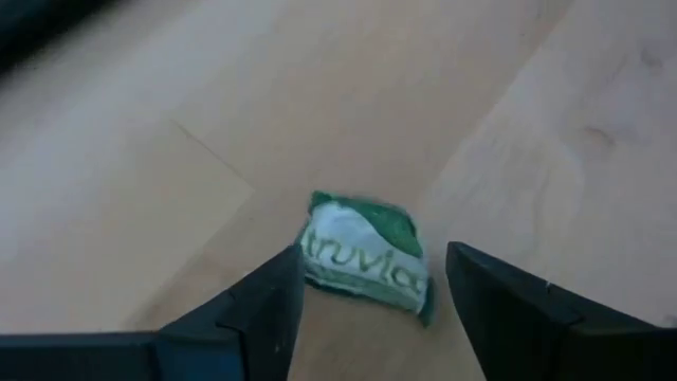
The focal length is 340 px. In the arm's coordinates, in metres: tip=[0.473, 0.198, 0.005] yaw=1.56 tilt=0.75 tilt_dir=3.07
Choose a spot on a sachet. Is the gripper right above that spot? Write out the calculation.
Sachet: pixel (367, 252)
Going straight down, the gripper lands at: (373, 254)
Offset right in the image ≈ -0.003 m
Offset up in the image ≈ -0.002 m
Image right, in the arm's axes = (cos(yaw), sin(yaw)) = (cos(1.56), sin(1.56)) = (0.011, 1.000)
Image up, in the arm's axes = (-sin(yaw), cos(yaw)) = (-1.000, 0.011)
Move = offset right × image right + offset up × image up = -0.003 × (0.011, 1.000) + (-0.002) × (-1.000, 0.011) = (0.002, -0.003) m
Target = tip + move = (0.473, 0.198) + (0.002, -0.003) = (0.475, 0.195) m
Distance to move = √(0.002² + (-0.003)²) = 0.004 m
Lined up (within 0.02 m)? 0.004 < 0.02, so yes
